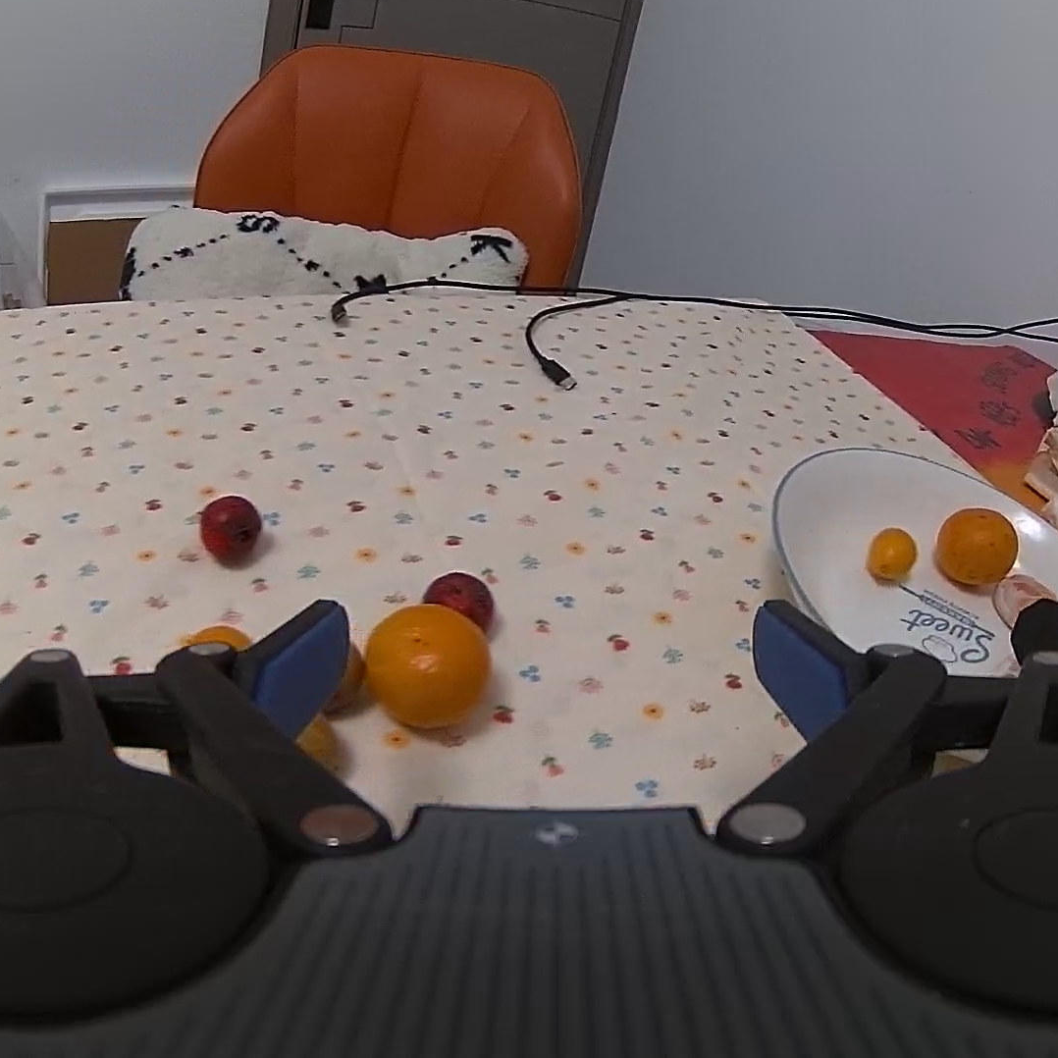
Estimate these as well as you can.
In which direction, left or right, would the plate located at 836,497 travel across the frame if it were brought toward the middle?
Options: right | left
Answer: left
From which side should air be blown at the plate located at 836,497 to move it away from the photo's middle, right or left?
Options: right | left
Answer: left
